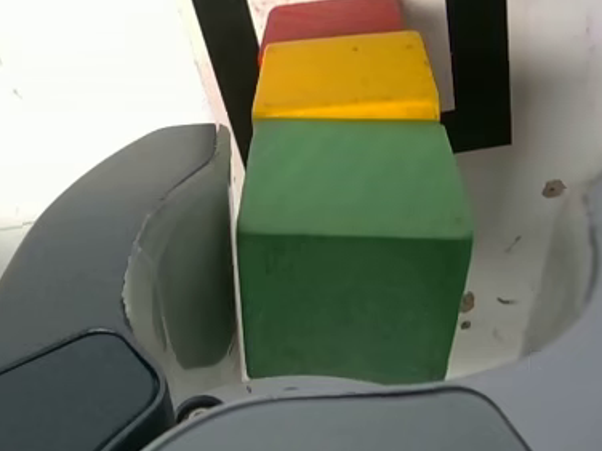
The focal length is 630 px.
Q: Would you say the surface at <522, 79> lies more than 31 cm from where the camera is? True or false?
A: false
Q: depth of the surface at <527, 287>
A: approx. 27.4 cm
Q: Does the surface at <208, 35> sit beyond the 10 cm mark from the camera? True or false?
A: true
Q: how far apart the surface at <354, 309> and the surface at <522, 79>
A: approx. 13.6 cm
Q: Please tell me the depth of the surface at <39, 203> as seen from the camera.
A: approx. 25.8 cm
